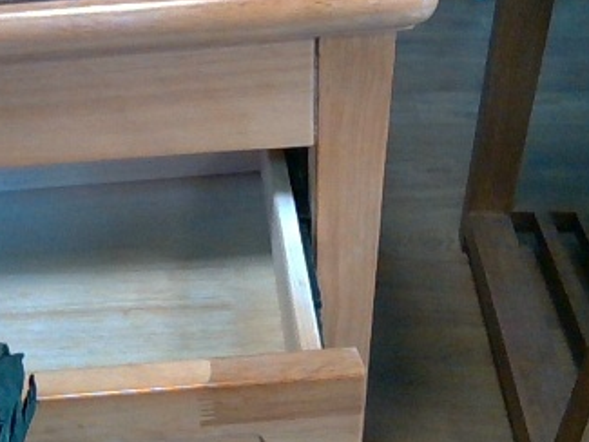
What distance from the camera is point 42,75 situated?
333 mm

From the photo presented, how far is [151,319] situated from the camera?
436 millimetres

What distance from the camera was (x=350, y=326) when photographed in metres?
0.471

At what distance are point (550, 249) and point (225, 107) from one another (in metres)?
0.599

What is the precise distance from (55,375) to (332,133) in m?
0.187

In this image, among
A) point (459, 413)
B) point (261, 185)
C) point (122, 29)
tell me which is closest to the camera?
point (122, 29)

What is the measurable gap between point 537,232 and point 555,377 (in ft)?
0.748

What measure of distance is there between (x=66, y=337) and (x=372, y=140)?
21.4cm

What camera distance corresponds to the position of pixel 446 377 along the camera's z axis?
775 millimetres

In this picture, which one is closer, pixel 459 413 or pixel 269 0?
pixel 269 0

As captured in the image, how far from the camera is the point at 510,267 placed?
83.7 cm

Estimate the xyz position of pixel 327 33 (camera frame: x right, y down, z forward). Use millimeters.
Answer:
(15, -88, 336)

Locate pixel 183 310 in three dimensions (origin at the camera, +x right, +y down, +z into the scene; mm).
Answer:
(-68, 55, 441)

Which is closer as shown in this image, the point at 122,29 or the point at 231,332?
the point at 122,29

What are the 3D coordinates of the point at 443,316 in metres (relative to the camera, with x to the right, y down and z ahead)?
(0.168, 0.108, 0.844)

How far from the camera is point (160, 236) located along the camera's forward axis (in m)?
0.493

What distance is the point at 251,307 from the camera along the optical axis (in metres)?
0.443

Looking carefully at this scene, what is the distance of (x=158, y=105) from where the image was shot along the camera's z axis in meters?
0.353

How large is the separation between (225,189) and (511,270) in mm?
426

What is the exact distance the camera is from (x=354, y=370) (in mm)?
271

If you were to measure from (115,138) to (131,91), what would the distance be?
0.098ft

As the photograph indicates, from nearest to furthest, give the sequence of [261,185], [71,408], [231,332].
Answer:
[71,408]
[231,332]
[261,185]

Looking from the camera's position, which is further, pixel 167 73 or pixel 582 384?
pixel 582 384
